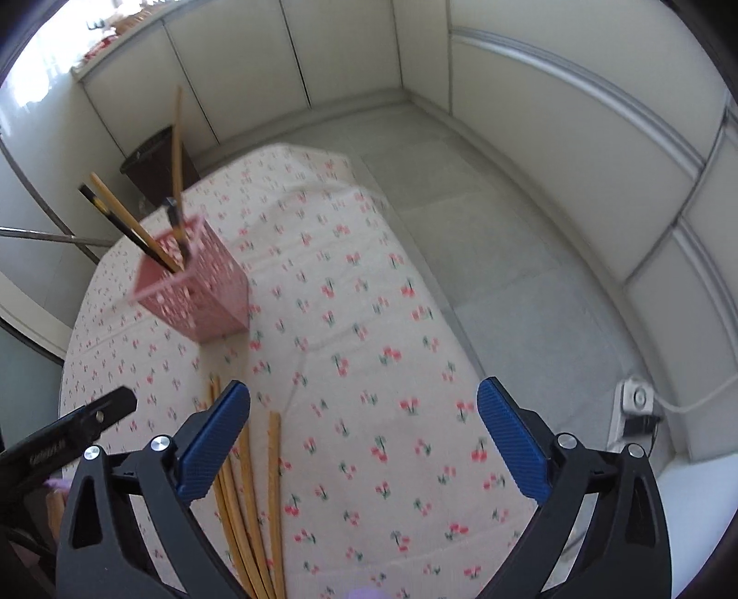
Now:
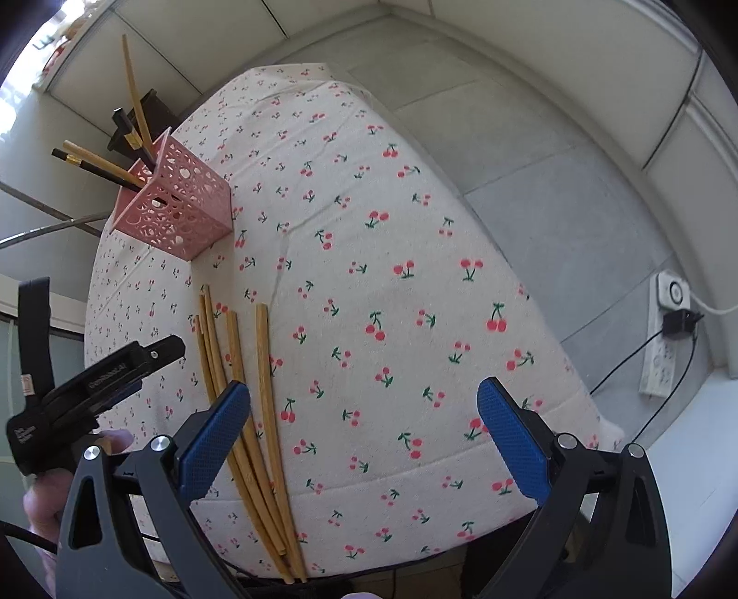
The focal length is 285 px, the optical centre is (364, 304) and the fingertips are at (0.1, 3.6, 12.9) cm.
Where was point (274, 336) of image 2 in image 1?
[285, 442]
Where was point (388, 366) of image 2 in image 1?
[387, 481]
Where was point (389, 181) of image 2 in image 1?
[405, 321]
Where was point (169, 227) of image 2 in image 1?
[187, 311]
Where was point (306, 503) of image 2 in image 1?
[301, 580]
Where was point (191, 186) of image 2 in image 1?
[216, 279]
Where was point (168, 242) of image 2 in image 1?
[182, 323]
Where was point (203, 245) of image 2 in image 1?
[216, 334]
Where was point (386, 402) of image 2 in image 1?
[383, 509]
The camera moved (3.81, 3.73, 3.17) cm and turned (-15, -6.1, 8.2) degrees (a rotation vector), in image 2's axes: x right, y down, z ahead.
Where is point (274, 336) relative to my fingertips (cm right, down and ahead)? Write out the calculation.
In image 1: (285, 442)
Lens distortion: significant, but it mostly cancels in the depth
Corrected for the turn = (285, 442) rotated by (15, 6.1, -8.2) degrees = (335, 364)
Disparity in x = 335 − 274 = 61 px
Pixels from centre = 335 − 364 = -29 px
Depth = (focal length × move right − pixels from centre × move ahead) / disparity = (285 × 3.81 − (-29) × 3.17) / 61 = (1085.85 − (-91.93)) / 61 = 1177.78 / 61 = 19.3 cm
Right of the camera ≈ -6.3 cm
Down from the camera ≈ 2.3 cm
From the fingertips = (right, down, depth) − fingertips = (-6.3, 2.3, 19.3) − (0.1, 3.6, 12.9) = (-6.4, -1.3, 6.4) cm
Between the fingers? no
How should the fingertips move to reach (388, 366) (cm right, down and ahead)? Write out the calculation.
In image 1: (387, 481)
Lens distortion: too large to triangulate
Depth by eye ≈ 17.3 cm
Right of the camera = (x − centre x) × depth / focal length = (388 − 364) × 17.3 / 285 = 1.5 cm
Down from the camera = (y − centre y) × depth / focal length = (366 − 304) × 17.3 / 285 = 3.8 cm
From the fingertips = (right, down, depth) − fingertips = (1.5, 3.8, 17.3) − (0.1, 3.6, 12.9) = (1.4, 0.2, 4.4) cm
Between the fingers? no
